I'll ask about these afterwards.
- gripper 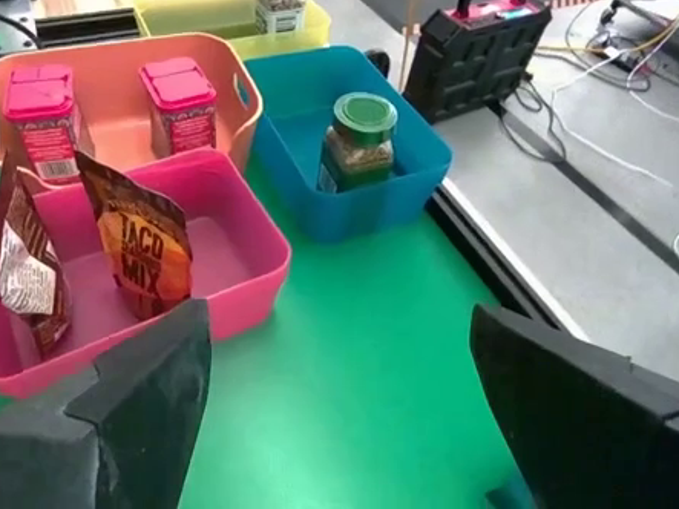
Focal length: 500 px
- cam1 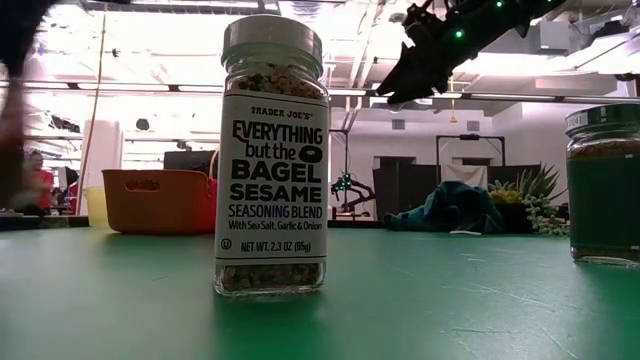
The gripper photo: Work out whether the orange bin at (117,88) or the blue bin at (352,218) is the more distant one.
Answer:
orange bin
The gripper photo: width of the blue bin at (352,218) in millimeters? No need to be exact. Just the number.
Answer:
206
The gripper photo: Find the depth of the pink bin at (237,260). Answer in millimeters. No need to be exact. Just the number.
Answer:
389
